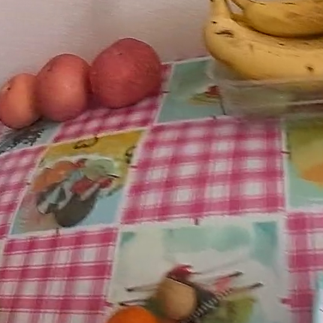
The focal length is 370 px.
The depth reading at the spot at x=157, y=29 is 433 mm.
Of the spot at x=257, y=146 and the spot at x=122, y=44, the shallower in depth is the spot at x=257, y=146.
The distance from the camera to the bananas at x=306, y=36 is 298 mm.
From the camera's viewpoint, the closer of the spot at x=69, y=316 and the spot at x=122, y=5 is the spot at x=69, y=316.
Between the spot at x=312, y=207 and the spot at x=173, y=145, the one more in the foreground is the spot at x=312, y=207.
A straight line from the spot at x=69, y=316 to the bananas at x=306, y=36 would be 297 mm long.
